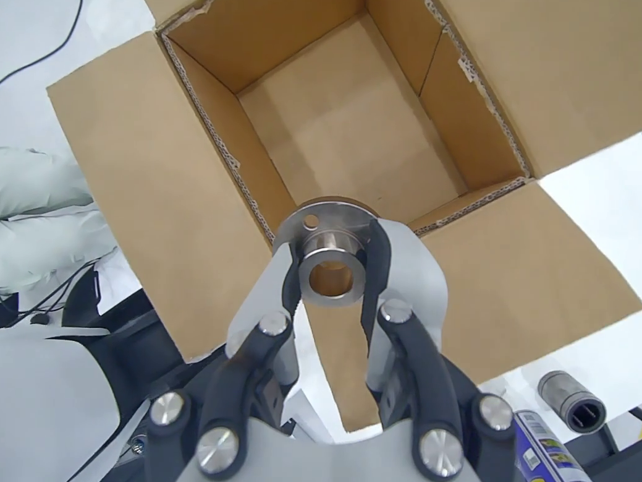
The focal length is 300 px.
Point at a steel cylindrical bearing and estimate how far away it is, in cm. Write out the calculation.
Location: (571, 400)
Endpoints: (558, 416), (586, 388)
Size in the image = √((586 − 558)² + (416 − 388)²) = 40 px
Real size ≈ 4.9 cm
Distance = focal length × real size / size in the image = 300 × 4.9 / 40 = 36.8 cm
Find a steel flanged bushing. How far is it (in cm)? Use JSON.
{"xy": [325, 252], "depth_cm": 11.6}
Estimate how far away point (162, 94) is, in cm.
27.3
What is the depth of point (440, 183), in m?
0.400
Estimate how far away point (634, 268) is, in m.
0.376
